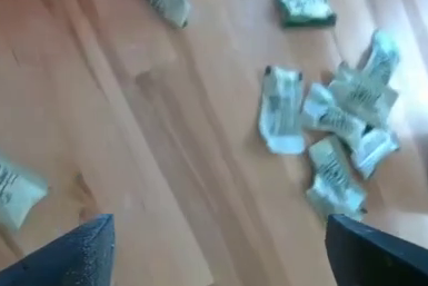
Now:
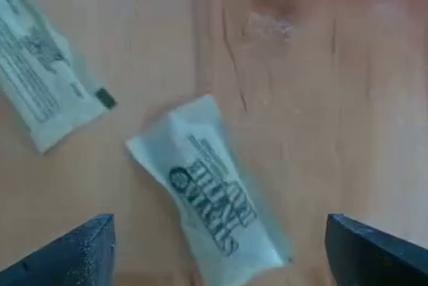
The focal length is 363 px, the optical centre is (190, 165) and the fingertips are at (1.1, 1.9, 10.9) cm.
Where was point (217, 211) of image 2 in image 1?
out of view
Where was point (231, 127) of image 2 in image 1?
out of view
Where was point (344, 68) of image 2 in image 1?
[29, 69]
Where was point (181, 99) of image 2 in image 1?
out of view
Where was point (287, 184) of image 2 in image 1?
[26, 148]
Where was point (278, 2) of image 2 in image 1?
out of view
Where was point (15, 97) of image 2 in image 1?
out of view
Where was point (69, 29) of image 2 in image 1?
out of view
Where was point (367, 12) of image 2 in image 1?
[28, 31]
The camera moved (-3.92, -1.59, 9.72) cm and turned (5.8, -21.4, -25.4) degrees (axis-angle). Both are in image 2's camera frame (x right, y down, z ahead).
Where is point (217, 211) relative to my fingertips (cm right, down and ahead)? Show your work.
In image 1: out of view, so can't triangulate
Depth: about 11.9 cm
Right of the camera = (x - centre x) * depth / focal length = (217 - 190) * 11.9 / 363 = 0.9 cm
Down from the camera = (y - centre y) * depth / focal length = (211 - 165) * 11.9 / 363 = 1.5 cm
Offset = (right, down, depth) - fingertips = (0.9, 1.5, 11.9) - (1.1, 1.9, 10.9) = (-0.2, -0.4, 1.0) cm
Is that point where the fingertips would close? maybe
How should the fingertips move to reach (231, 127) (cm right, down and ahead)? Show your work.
In image 1: out of view, so can't triangulate
Depth: about 12.4 cm
Right of the camera = (x - centre x) * depth / focal length = (231 - 190) * 12.4 / 363 = 1.4 cm
Down from the camera = (y - centre y) * depth / focal length = (127 - 165) * 12.4 / 363 = -1.3 cm
Offset = (right, down, depth) - fingertips = (1.4, -1.3, 12.4) - (1.1, 1.9, 10.9) = (0.3, -3.2, 1.5) cm
Is that point where the fingertips would close? no
